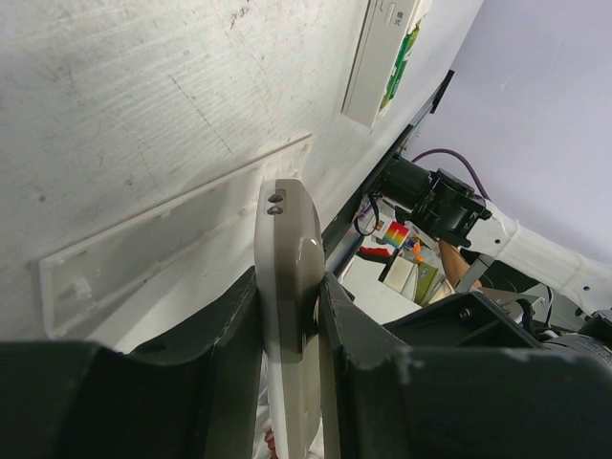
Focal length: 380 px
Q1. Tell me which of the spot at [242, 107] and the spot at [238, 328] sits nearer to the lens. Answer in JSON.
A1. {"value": "spot at [238, 328]"}

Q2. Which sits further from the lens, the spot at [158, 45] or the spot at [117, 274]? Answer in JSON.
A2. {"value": "spot at [117, 274]"}

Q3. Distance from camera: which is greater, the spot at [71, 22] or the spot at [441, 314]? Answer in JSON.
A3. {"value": "spot at [441, 314]"}

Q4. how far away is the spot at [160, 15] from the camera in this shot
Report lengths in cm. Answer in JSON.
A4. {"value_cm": 8}

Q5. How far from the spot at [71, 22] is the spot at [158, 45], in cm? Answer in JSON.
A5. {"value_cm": 2}

